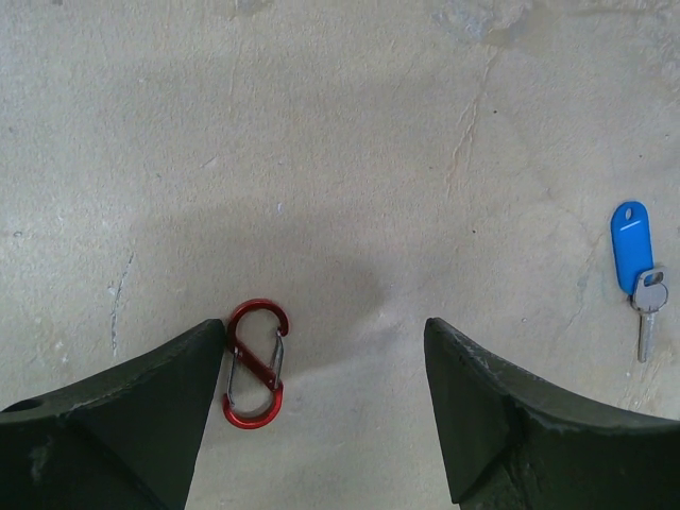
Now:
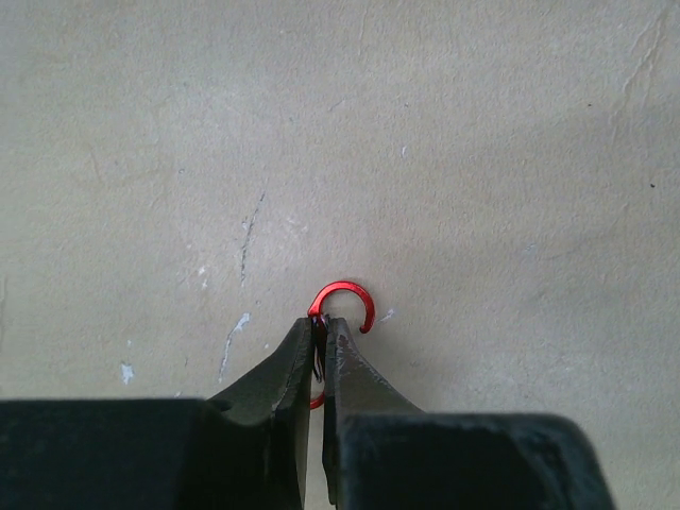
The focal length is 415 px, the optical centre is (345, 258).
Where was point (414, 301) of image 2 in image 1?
[297, 343]
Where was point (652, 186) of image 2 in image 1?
[474, 232]
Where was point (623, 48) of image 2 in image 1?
[452, 122]
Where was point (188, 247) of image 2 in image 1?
[38, 320]
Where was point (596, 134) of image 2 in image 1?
[436, 191]
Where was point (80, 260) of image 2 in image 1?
out of view
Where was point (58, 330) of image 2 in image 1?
out of view
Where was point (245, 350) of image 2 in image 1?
hidden
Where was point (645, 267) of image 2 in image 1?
[470, 293]
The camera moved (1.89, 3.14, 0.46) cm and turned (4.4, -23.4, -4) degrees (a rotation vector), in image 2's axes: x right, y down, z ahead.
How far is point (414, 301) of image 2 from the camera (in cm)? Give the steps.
Match in image 1: (297, 343)
Lens distortion: small
With the camera's turn undone = (297, 343) rotated by (-4.4, 23.4, 4) degrees = (463, 383)
Parallax in y = 383 - 301 = 82 px
Pixels from centre = 383 - 258 = 125 px
Depth = (focal length * move down - pixels from centre * move ahead) / parallax = (415 * 3.14 - 125 * 0.46) / 82 = (1303.1 - 57.5) / 82 = 1245.6 / 82 = 15.2 cm
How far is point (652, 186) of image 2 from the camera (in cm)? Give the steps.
Match in image 1: (474, 232)
Lens distortion: small
With the camera's turn undone = (474, 232) rotated by (-4.4, 23.4, 4) degrees = (702, 280)
Parallax in y = 280 - 186 = 94 px
Pixels from centre = 280 - 258 = 22 px
Depth = (focal length * move down - pixels from centre * move ahead) / parallax = (415 * 3.14 - 22 * 0.46) / 94 = (1303.1 - 10.12) / 94 = 1292.98 / 94 = 13.8 cm
